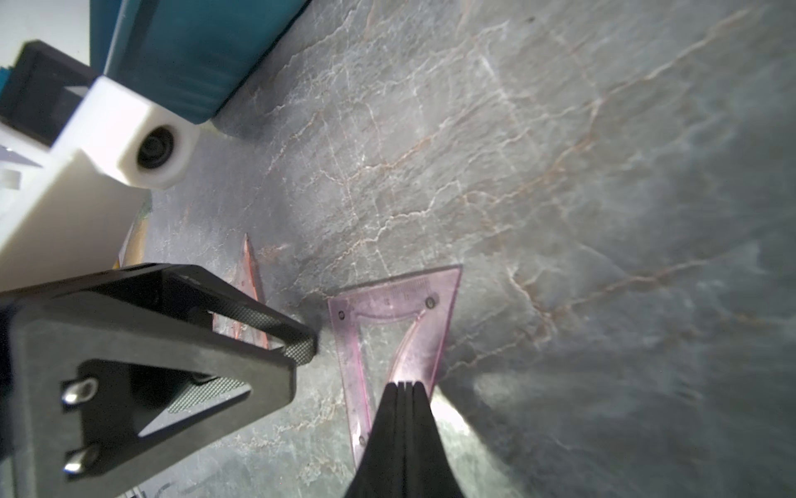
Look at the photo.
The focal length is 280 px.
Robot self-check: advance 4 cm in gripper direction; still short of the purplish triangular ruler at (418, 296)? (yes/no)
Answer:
No.
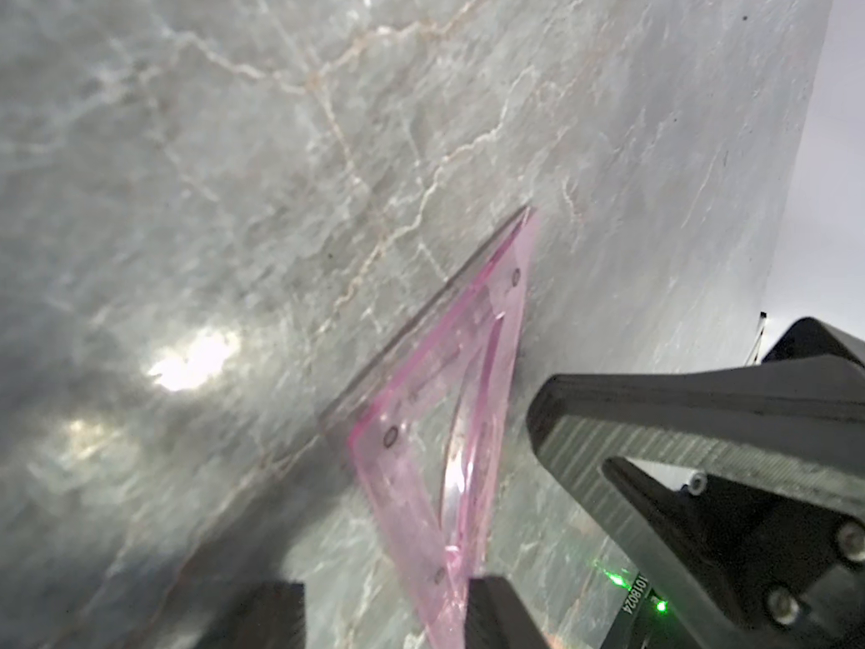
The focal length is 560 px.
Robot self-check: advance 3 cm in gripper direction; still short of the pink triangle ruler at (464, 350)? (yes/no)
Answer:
Yes.
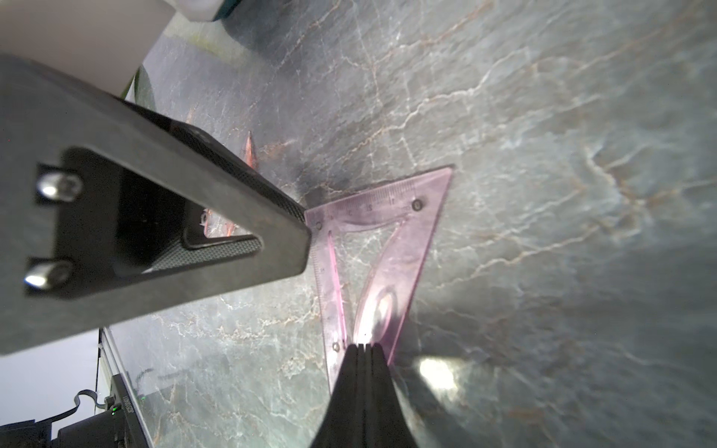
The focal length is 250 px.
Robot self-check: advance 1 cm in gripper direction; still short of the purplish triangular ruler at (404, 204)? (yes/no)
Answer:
Yes.
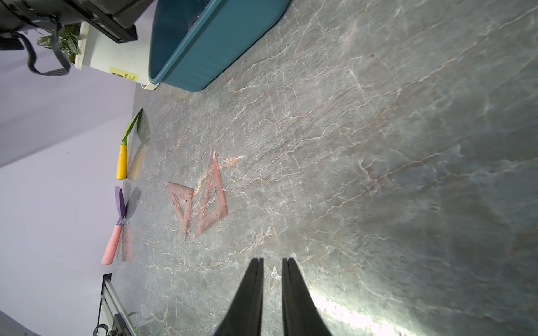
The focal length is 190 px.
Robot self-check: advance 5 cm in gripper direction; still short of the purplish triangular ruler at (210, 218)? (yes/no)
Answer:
Yes.
